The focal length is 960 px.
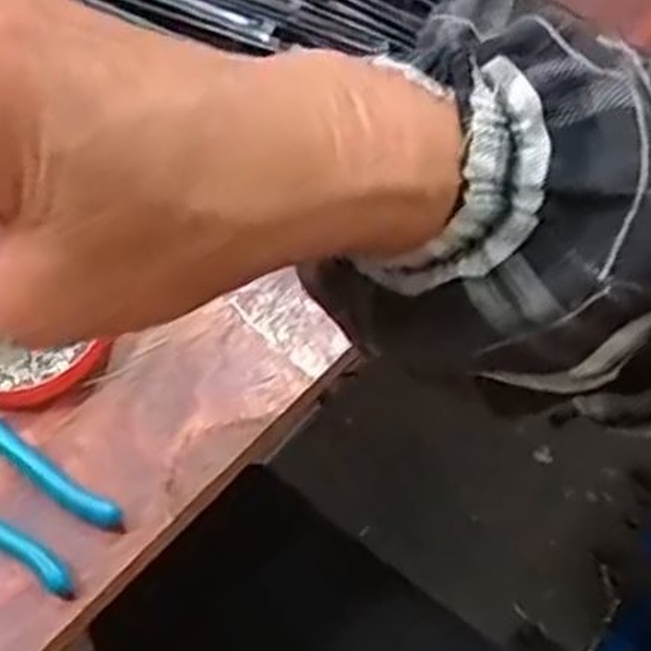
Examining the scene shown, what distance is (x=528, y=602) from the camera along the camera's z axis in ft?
3.70

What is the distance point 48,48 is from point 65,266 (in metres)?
0.04

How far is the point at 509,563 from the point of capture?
44.65 inches

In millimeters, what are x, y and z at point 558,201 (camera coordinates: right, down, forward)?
(51, -27, 210)

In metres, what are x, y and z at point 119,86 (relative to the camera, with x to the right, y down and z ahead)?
(-0.037, -0.043, 0.169)

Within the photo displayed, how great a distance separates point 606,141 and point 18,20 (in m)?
0.12

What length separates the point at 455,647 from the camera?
1.813ft

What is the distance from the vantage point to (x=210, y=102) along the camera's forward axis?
17.8 cm

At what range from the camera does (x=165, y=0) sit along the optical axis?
0.53m

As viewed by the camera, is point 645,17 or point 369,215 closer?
point 369,215

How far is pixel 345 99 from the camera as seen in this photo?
0.20 metres

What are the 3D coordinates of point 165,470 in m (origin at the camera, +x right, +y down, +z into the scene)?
(-0.067, 0.060, 0.406)

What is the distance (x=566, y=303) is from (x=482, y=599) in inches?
39.19

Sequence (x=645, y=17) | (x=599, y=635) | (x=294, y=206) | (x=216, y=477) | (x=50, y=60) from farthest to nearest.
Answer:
(x=599, y=635)
(x=645, y=17)
(x=216, y=477)
(x=294, y=206)
(x=50, y=60)

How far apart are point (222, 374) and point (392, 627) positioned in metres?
0.22

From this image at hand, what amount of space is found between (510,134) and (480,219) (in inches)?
0.80

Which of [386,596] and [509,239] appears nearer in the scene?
[509,239]

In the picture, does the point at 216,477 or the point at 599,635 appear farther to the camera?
the point at 599,635

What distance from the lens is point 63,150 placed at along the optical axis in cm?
16.5

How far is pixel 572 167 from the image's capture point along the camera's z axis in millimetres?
209

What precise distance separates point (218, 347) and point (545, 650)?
2.740ft

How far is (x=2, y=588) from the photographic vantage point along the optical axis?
38.5cm

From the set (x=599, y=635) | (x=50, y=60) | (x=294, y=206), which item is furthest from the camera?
(x=599, y=635)
